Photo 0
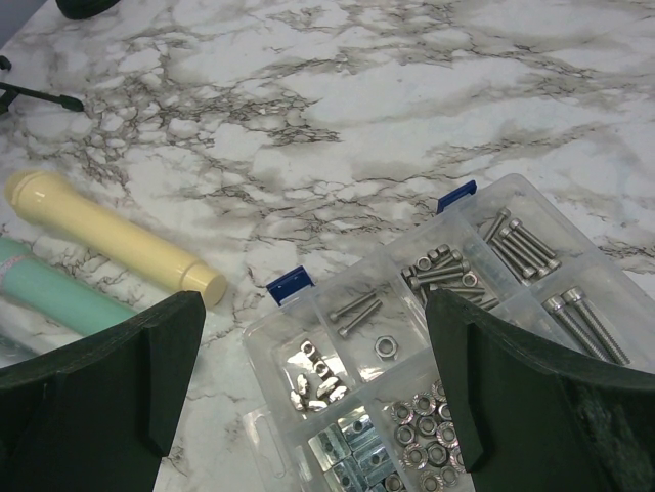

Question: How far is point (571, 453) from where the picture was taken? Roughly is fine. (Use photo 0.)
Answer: 6 centimetres.

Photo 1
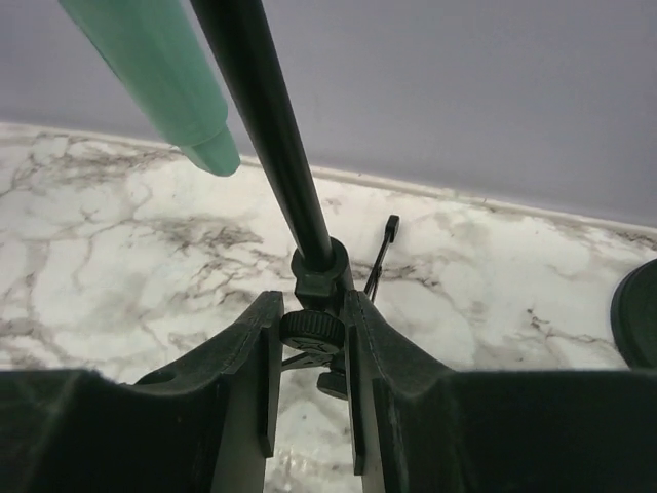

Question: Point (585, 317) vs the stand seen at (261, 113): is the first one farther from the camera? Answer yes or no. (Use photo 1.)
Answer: Yes.

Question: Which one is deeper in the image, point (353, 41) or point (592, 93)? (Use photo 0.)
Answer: Point (353, 41).

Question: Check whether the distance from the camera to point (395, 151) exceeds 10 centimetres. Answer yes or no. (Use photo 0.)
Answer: Yes.

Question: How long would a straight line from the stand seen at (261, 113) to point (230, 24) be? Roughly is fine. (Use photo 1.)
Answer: 2 centimetres.

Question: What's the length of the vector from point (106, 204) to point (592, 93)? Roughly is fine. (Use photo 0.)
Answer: 42 centimetres.

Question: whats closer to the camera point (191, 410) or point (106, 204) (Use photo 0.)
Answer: Point (191, 410).

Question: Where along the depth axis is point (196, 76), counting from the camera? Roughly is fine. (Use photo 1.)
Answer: 14 centimetres.

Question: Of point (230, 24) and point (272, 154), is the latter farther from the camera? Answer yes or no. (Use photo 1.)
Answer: Yes.

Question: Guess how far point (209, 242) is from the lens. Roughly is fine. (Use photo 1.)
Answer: 34 centimetres.

